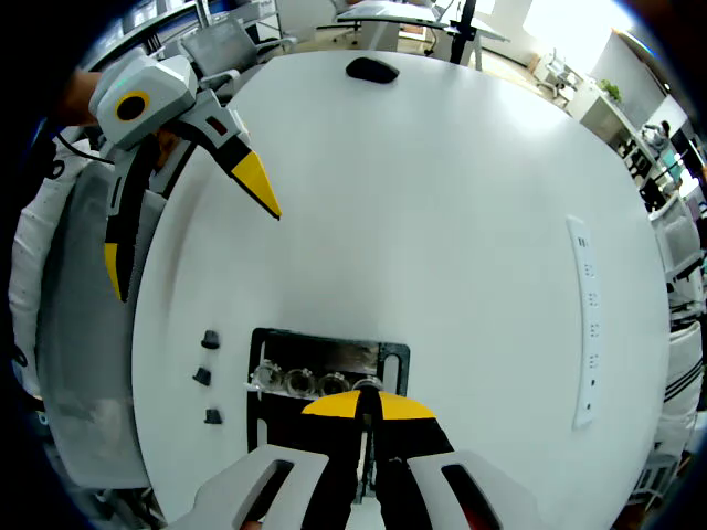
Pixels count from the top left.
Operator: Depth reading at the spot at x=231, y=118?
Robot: Approx. 114 mm
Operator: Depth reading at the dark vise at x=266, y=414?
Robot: Approx. 172 mm
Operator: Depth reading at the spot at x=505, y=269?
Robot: Approx. 216 mm
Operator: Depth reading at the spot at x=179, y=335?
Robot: Approx. 189 mm
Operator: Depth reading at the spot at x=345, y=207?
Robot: Approx. 228 mm
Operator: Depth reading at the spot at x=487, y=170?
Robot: Approx. 251 mm
